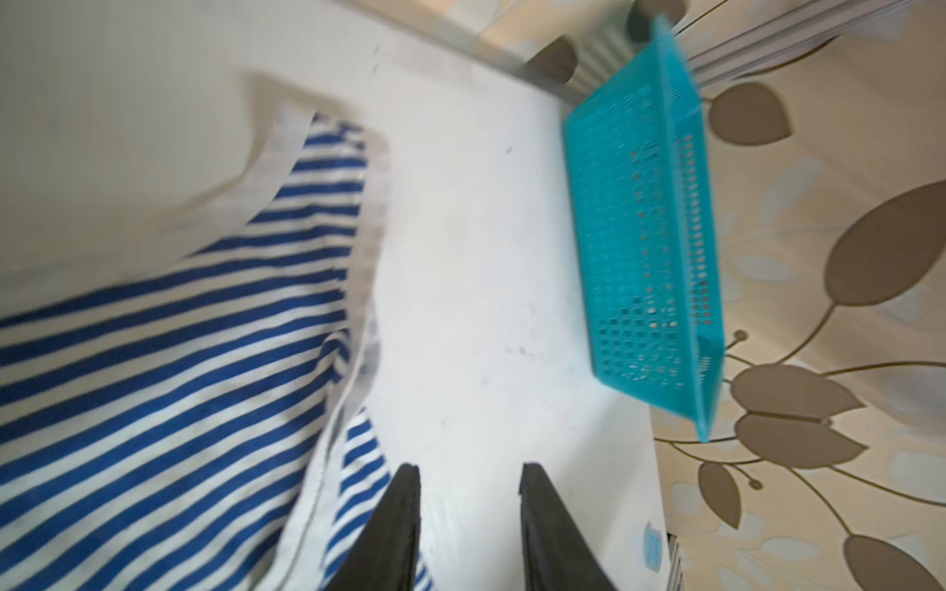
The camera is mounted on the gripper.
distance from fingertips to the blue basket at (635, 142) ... 29.8 cm
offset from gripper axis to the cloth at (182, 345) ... left 9.9 cm; up 2.2 cm
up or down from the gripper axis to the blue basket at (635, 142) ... up
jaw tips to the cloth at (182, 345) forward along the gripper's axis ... 3.1 cm
